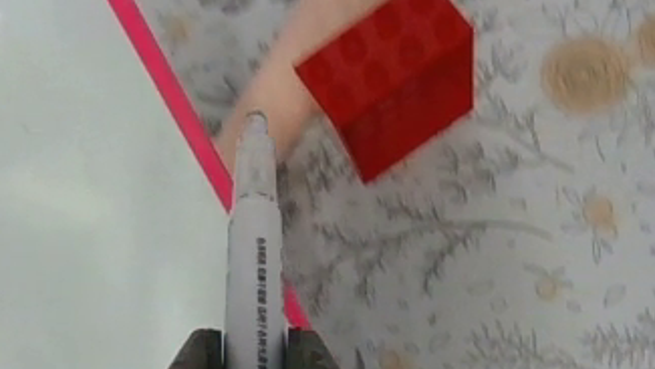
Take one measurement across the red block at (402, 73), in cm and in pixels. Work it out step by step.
Real size ≈ 6.4 cm
Opposite edges: (332, 123), (471, 25)
Apparent size = √((471 − 332)² + (123 − 25)²) = 170 px
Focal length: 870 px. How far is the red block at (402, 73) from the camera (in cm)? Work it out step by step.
Distance = focal length × real size / apparent size = 870 × 6.4 / 170 = 32.8 cm
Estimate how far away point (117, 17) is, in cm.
22.3
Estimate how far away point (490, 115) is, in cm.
41.7
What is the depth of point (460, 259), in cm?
40.8
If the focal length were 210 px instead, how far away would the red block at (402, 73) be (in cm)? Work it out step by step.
Distance = focal length × real size / apparent size = 210 × 6.4 / 170 = 7.9 cm
